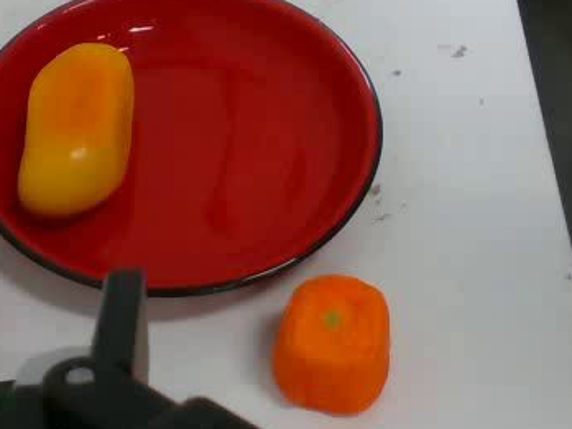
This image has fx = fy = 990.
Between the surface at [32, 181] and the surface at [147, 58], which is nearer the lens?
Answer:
The surface at [32, 181].
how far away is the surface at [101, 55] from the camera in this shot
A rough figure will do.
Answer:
584mm.
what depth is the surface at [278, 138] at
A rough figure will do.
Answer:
603mm.
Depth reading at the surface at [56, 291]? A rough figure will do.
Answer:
539mm.
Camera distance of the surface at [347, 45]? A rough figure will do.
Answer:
671mm.
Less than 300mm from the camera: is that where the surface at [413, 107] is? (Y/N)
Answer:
N.
